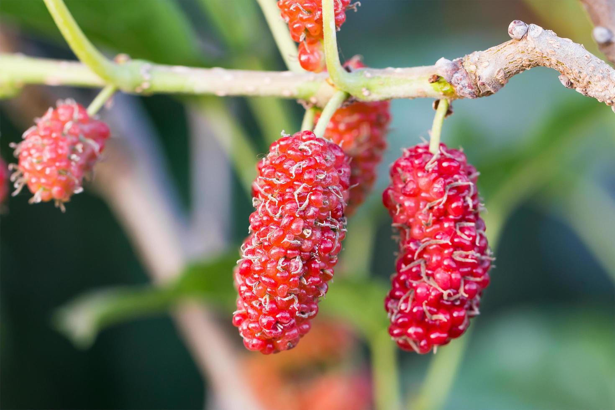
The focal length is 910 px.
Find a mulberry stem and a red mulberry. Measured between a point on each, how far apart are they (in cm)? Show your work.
Mulberry stem: pixel (438, 125), depth ≈ 11.5 cm
Red mulberry: pixel (290, 239), depth ≈ 10.8 cm
Difference in the image plane ≈ 2.3 cm
Depth difference = 11.5 − 10.8 = 0.7 cm
Straight-line distance = √(difference in the image plane² + depth difference²) = √(2.3² + 0.7²) = 2.4 cm
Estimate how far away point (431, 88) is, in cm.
11.3
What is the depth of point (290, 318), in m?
0.11
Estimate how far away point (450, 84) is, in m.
0.11
